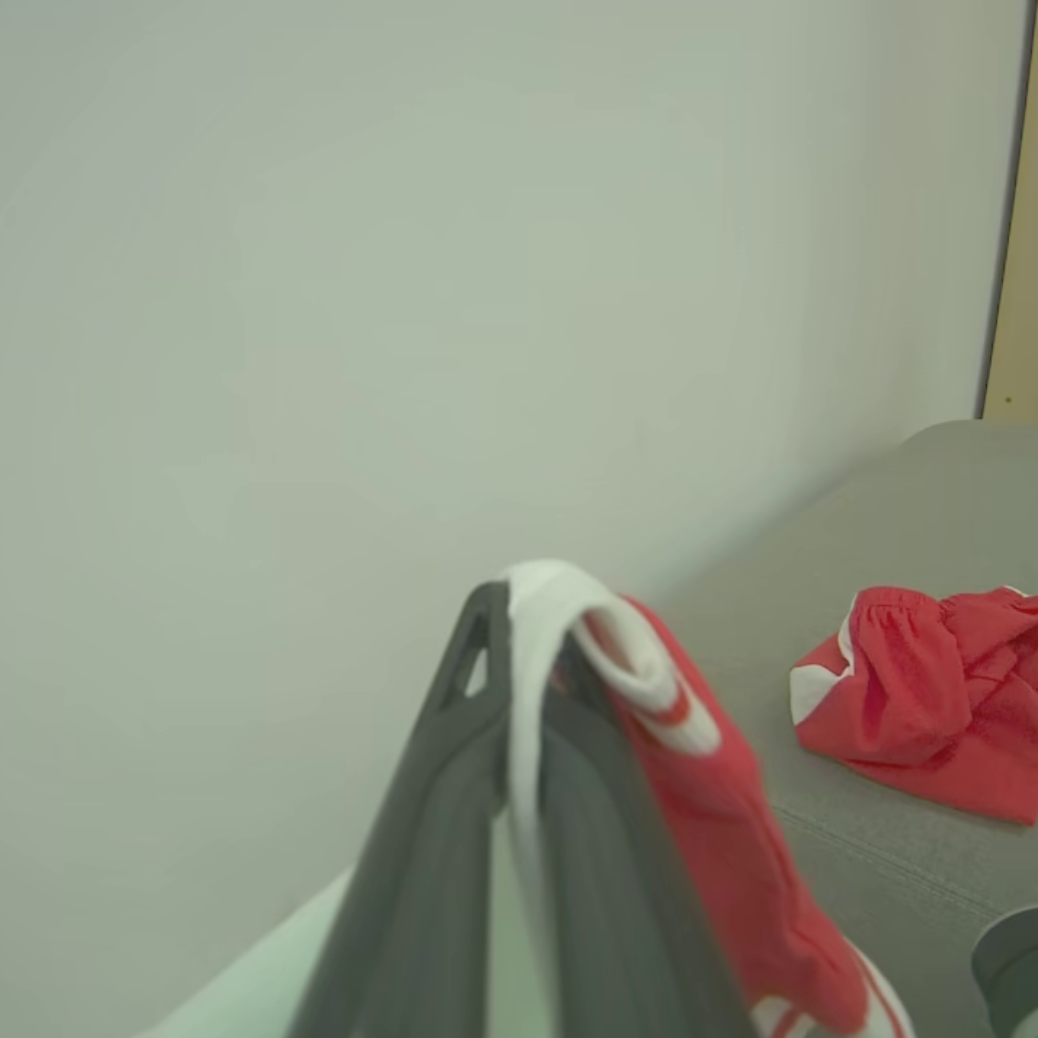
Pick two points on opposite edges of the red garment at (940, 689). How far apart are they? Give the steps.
Physical size ≈ 12.7 cm
Edges: (915, 794), (963, 595)
Apparent size = √((963 − 915)² + (794 − 595)²) = 205 px
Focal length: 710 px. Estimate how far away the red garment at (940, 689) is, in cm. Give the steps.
Distance from the camera = focal length × physical size ÷ apparent size = 710 × 12.7 ÷ 205 = 44.0 cm
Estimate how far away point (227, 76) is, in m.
0.39
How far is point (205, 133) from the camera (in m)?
0.39
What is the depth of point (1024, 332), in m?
1.51
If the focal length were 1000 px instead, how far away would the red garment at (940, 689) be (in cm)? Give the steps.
Distance from the camera = focal length × physical size ÷ apparent size = 1000 × 12.7 ÷ 205 = 62.0 cm
